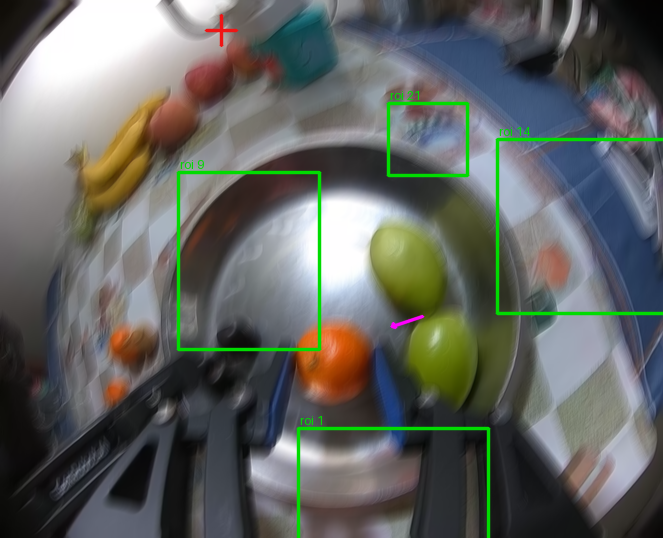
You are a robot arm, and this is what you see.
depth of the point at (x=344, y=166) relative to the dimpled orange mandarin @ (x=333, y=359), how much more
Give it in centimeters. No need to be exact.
approximately 5 cm
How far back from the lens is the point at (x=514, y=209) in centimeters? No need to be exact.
approximately 14 cm
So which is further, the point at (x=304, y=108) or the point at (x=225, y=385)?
the point at (x=304, y=108)
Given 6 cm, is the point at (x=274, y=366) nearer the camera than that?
no
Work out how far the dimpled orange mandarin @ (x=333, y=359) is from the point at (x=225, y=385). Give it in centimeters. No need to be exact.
approximately 9 cm
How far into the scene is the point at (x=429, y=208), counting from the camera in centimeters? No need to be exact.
approximately 14 cm
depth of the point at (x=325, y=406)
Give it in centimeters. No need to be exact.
approximately 15 cm
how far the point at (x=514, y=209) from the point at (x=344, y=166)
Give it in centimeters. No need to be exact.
approximately 12 cm
